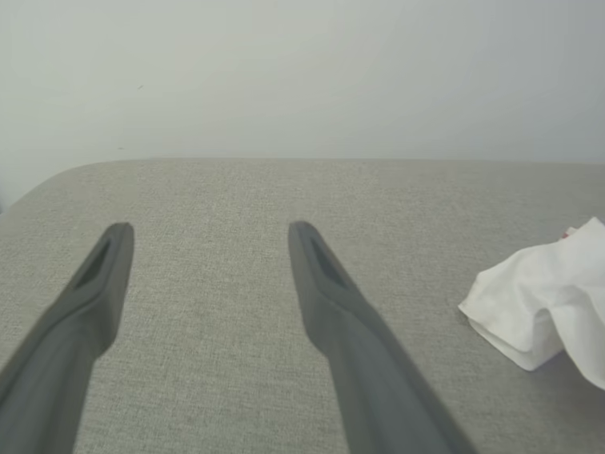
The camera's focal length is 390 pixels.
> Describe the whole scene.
Two grey gripper fingers reach in from the bottom of the view over a grey, fabric-like surface. A crumpled white cloth or tissue lies at the right edge, with a small bit of something reddish just behind it. A plain pale wall fills the background.
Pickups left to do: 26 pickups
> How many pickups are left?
There are 26 pickups left.
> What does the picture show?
The picture shows an open two-fingered gripper above a grey surface, with a crumpled white cloth or tissue on the right.
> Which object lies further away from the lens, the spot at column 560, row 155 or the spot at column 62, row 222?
The spot at column 560, row 155 is deeper.
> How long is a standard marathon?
About 42.2 kilometres
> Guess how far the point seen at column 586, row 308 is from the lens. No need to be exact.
194 mm, roughly.
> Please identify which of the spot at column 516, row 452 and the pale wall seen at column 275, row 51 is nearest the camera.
The spot at column 516, row 452 is nearer.
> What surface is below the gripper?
It is a plain grey surface with a fabric-like texture.
